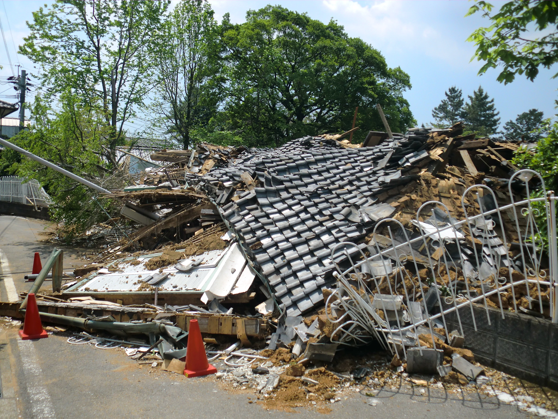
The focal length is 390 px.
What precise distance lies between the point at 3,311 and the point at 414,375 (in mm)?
7736

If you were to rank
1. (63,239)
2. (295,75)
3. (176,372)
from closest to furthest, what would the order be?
(176,372), (63,239), (295,75)

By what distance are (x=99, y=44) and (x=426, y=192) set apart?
1962 cm

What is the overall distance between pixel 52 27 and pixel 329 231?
19966 mm

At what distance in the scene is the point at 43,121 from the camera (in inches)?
655

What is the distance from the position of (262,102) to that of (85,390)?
26.3m

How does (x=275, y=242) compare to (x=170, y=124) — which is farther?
(x=170, y=124)

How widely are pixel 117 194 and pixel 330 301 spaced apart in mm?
9729

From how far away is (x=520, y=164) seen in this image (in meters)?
6.44

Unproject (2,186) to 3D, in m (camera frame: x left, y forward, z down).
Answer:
(19.58, 27.41, -1.64)

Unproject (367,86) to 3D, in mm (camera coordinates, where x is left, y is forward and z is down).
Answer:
(-6381, 27956, -8836)

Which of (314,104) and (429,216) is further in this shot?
(314,104)

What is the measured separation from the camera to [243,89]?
2886cm

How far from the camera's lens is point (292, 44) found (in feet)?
91.8

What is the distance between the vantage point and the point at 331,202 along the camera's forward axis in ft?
25.4

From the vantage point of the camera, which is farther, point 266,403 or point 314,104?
point 314,104

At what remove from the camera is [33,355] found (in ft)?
19.2

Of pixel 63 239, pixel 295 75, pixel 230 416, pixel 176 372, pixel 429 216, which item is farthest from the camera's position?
pixel 295 75

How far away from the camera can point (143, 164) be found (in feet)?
83.8

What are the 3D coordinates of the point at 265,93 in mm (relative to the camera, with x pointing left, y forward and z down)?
(1026, 28499, -8528)

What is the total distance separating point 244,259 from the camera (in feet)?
25.1

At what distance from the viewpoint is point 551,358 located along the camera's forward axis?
4.01 metres

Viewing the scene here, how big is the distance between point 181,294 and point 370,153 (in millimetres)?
5747
